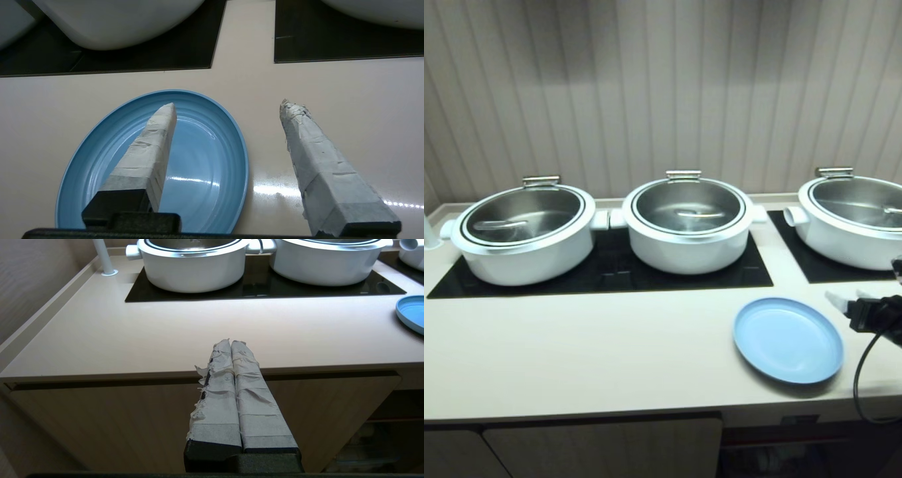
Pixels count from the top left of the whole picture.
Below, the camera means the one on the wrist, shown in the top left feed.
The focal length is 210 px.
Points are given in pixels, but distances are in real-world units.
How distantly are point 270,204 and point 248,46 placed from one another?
20.9 centimetres

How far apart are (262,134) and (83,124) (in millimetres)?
244

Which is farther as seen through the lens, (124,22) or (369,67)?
(124,22)

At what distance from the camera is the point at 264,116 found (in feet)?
0.783

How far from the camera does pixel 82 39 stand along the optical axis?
0.338m

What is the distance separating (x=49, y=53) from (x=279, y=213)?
1.654ft

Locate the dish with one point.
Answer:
(199, 155)

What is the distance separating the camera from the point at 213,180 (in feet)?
0.699

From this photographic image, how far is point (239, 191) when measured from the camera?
0.608 feet

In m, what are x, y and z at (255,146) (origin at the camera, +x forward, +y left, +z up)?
(0.223, -0.045, -0.026)

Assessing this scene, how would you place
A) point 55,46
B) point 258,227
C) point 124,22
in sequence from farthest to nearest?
point 55,46
point 124,22
point 258,227

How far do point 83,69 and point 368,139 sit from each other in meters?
0.421

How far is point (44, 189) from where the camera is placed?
0.258 m

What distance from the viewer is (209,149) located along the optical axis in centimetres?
23.1

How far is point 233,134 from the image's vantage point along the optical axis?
0.217m

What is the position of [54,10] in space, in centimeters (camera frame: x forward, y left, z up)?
(29.2, 21.6, 15.2)

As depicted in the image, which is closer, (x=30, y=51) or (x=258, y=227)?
(x=258, y=227)

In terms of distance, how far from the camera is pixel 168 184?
22.2 centimetres
